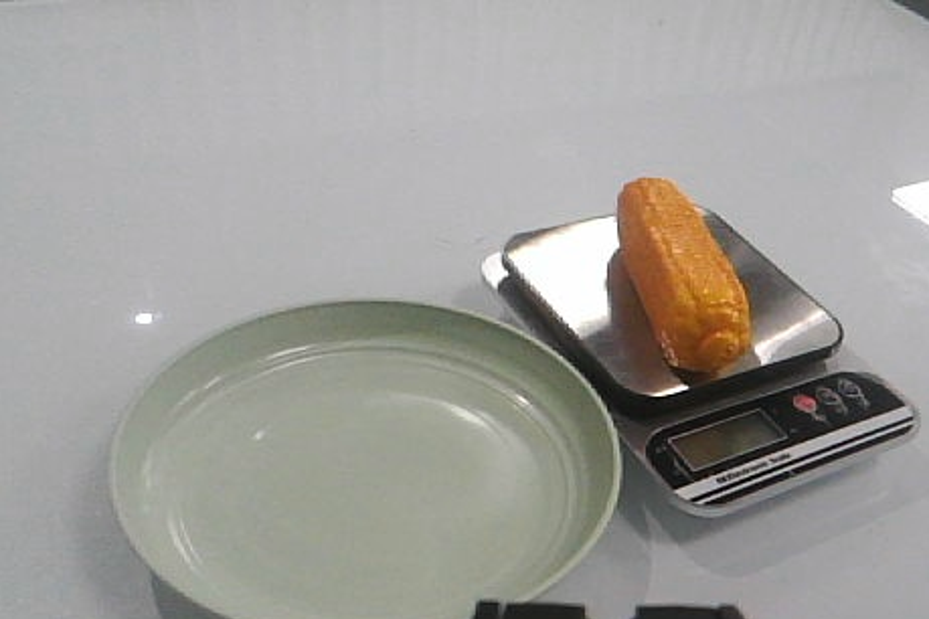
Not the length, the width: how wide is the corn in mm? A rough figure will do. Answer: 43 mm.
